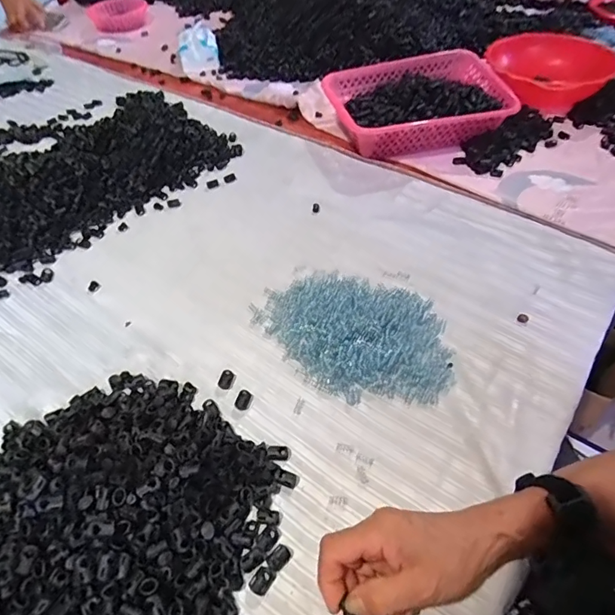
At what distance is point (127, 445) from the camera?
0.411 metres

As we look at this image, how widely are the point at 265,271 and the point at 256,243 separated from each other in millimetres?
64

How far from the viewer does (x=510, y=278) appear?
0.586 m

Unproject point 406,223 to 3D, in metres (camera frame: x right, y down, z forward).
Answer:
(0.148, -0.126, 0.666)

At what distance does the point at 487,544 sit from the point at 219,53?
106.8 centimetres

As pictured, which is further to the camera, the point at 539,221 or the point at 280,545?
the point at 539,221

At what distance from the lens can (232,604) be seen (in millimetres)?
354

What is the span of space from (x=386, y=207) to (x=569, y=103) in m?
0.520

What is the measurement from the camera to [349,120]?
28.89 inches

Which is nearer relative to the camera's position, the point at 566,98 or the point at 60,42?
the point at 566,98

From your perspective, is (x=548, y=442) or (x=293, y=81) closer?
(x=548, y=442)

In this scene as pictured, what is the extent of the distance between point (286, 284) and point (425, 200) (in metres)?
0.279

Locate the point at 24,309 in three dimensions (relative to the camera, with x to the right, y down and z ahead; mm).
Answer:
(-363, 3, 576)

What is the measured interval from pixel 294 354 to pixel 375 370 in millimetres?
93

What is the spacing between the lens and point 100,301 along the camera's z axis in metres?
0.582

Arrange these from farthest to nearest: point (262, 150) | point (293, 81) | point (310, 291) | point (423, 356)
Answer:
point (293, 81) > point (262, 150) > point (310, 291) > point (423, 356)

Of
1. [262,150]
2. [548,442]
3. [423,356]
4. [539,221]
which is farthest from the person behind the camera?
[262,150]

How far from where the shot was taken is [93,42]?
1139mm

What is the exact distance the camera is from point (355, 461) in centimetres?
43.5

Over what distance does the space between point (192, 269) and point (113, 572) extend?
37.5 centimetres

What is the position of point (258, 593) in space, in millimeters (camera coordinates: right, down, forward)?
(-40, 232, 363)

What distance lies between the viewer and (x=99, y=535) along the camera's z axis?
0.362 metres

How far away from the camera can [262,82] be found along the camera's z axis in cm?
96.5
